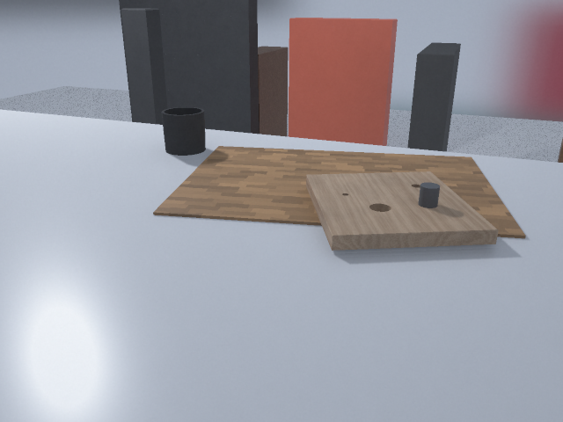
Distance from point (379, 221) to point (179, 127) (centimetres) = 28.8
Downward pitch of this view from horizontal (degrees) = 23
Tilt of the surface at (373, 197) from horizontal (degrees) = 0
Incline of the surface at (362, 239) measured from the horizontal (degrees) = 88
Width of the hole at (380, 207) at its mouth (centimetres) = 1.7
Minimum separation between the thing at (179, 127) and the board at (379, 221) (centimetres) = 16.7
